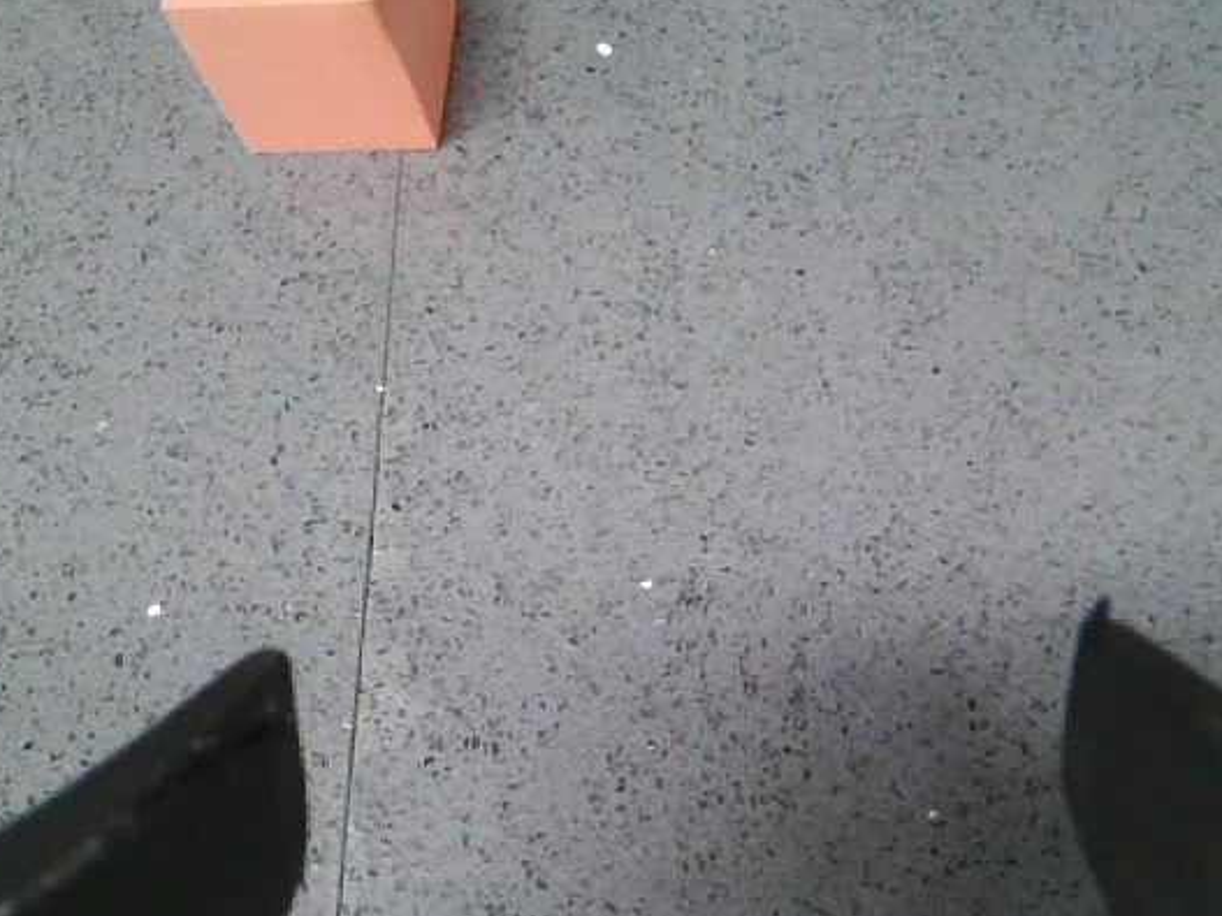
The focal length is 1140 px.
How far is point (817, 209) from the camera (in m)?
0.339
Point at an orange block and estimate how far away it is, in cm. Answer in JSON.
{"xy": [311, 12], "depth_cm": 30.6}
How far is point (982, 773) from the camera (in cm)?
26.9
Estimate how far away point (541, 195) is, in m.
0.347
